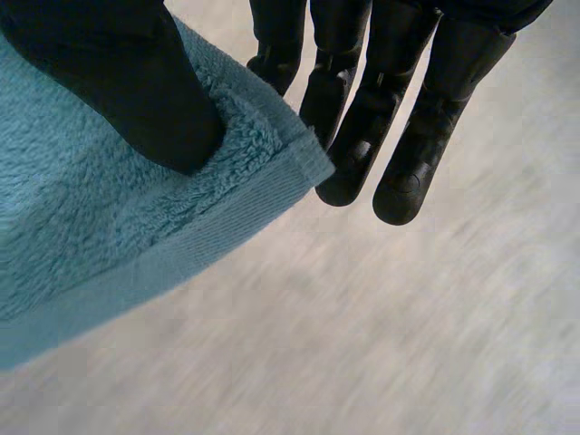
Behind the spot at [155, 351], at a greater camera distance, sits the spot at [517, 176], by 22.6 centimeters.
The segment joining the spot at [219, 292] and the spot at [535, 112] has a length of 77.6 centimeters.
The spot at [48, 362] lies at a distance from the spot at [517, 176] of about 86.7 centimeters.
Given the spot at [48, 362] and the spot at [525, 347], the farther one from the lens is the spot at [525, 347].
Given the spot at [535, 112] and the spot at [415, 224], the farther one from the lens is the spot at [535, 112].
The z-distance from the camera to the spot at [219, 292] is 53.7 centimeters.
